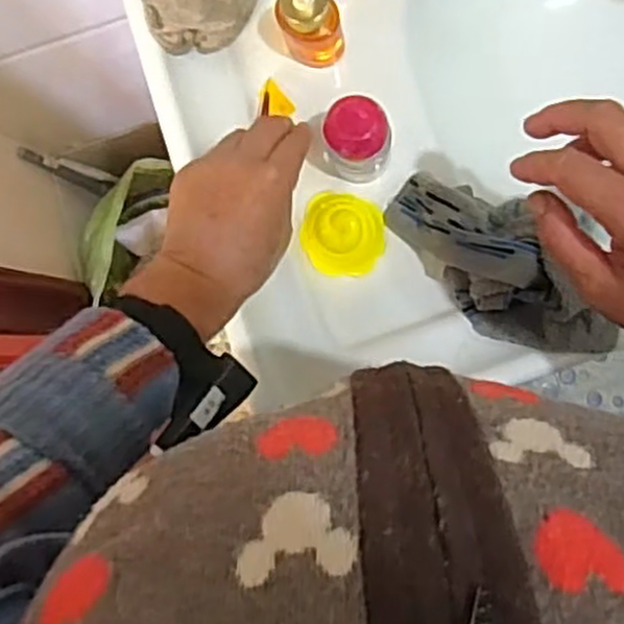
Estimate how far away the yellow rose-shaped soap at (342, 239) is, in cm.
57.9
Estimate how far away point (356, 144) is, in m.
0.546
